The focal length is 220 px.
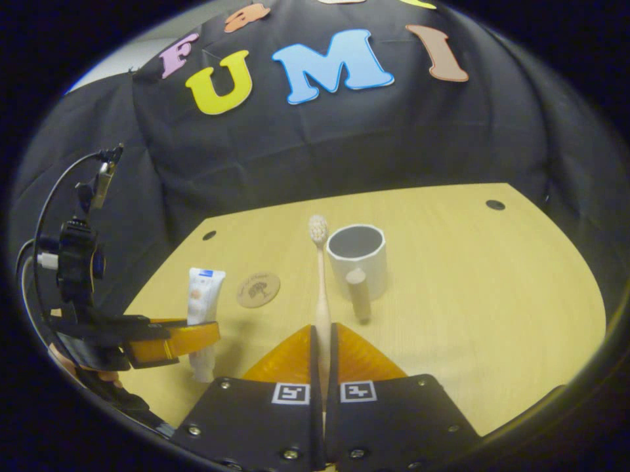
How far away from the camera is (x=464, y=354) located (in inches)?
6.49

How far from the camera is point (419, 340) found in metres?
0.210

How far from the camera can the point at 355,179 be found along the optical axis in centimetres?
70.4

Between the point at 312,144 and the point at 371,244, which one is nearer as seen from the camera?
the point at 371,244

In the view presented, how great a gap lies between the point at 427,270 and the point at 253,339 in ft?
1.003

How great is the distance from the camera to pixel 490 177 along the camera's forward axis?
1.712ft

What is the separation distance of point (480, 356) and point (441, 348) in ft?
0.190

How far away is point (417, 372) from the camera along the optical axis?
6.78 inches

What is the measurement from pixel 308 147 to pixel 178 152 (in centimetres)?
59.0

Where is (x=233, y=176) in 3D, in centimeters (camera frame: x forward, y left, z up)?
(77.3, 32.7, 27.5)

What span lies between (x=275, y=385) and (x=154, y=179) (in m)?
1.089

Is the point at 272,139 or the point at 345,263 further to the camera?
the point at 272,139

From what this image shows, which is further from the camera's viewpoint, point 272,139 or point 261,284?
point 272,139

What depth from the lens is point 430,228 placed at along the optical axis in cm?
40.1

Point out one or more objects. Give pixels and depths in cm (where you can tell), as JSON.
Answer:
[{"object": "tube", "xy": [205, 301], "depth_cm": 20.9}, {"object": "wooden toothbrush", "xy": [320, 282]}, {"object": "desk", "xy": [462, 297], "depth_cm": 23.7}]

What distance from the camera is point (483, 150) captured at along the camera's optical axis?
18.79 inches

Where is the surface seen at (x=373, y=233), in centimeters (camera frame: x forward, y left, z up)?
(29.7, -8.4, 0.4)

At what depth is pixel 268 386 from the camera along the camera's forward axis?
0.065 metres
